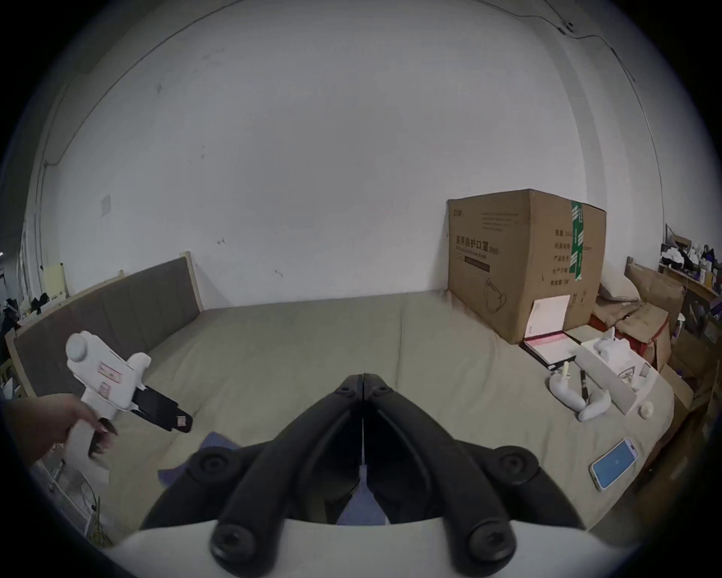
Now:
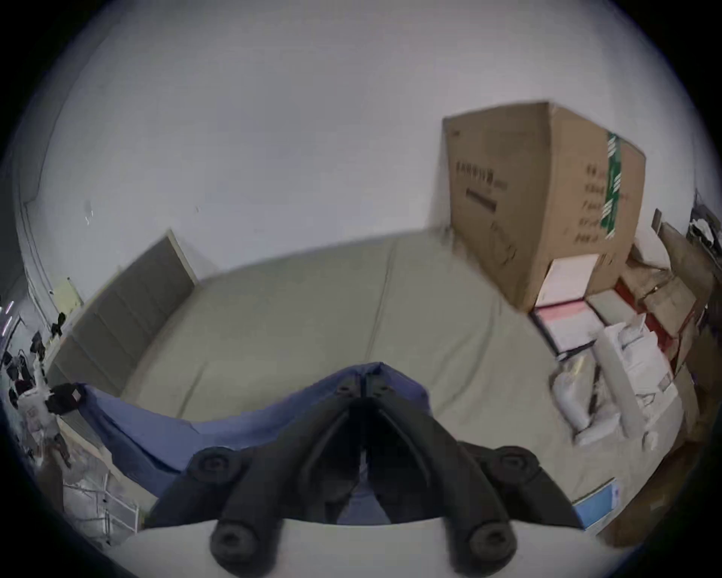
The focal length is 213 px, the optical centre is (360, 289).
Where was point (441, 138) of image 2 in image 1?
[445, 216]
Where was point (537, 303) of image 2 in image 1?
[525, 335]
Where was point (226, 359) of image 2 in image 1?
[249, 378]
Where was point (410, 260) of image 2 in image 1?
[418, 312]
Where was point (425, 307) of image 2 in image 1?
[437, 344]
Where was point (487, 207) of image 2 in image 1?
[482, 269]
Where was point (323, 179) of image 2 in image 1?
[347, 238]
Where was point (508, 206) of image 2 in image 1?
[499, 265]
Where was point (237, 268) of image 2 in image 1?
[248, 305]
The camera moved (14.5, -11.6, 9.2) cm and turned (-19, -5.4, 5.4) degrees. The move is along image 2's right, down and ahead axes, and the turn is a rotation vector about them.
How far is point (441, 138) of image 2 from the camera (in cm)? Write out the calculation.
Same point in image 1: (445, 216)
Lens distortion: too large to triangulate
Depth ≈ 71.6 cm
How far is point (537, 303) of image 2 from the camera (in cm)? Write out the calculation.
Same point in image 1: (525, 335)
Lens distortion: too large to triangulate
Depth ≈ 43.8 cm
